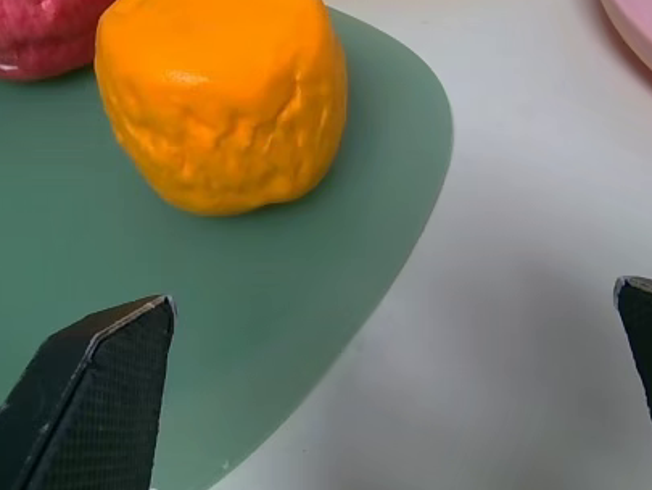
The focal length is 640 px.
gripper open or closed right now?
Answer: The gripper is open.
Estimate the camera's range to the orange round located at [224, 81]. (Unit: cm)
Answer: About 15.0 cm.
Is distance camera to pixel [433, 129] smaller than 12 cm? Yes or no?
Answer: No.
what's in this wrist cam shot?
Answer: A lumpy orange object and part of a dark pink one sit on a green surface with a rounded edge, with white beside it, a bit of something pink at the top right, and black gripper fingertips at the left and right.
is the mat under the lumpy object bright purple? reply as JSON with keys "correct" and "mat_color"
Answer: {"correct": false, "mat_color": "green"}
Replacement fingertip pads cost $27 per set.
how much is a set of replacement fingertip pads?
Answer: A set costs $27.
